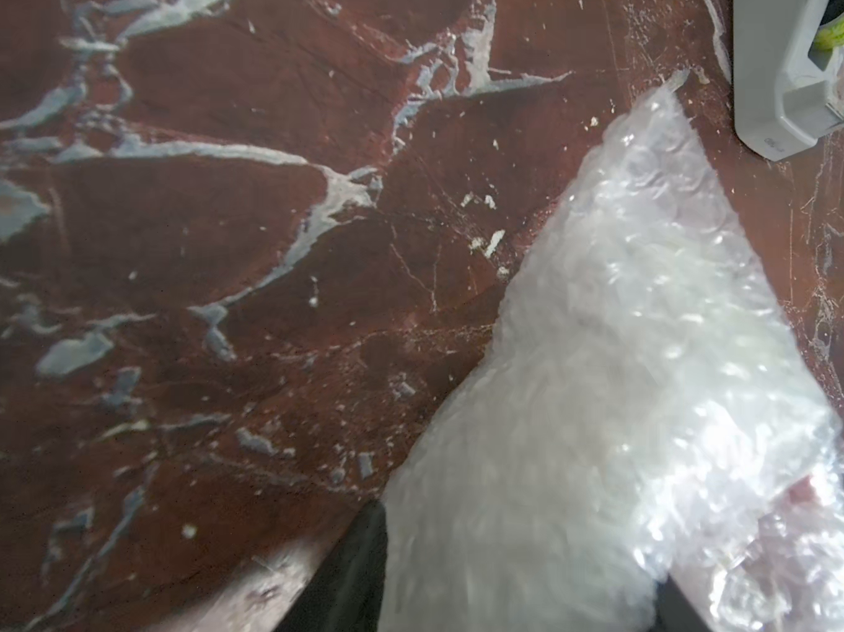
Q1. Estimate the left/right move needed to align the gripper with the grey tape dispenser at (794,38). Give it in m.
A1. 0.171 m right

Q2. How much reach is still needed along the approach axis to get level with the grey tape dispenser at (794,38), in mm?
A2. approx. 199 mm

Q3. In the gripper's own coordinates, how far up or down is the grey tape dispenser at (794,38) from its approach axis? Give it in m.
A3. 0.096 m up

